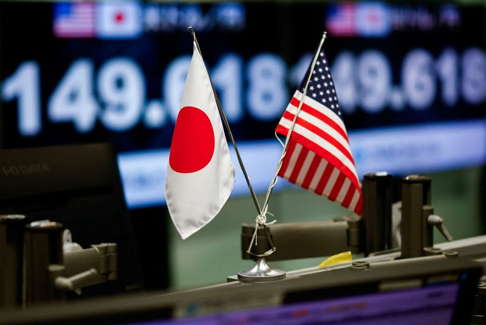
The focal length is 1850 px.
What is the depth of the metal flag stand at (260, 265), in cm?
255.6
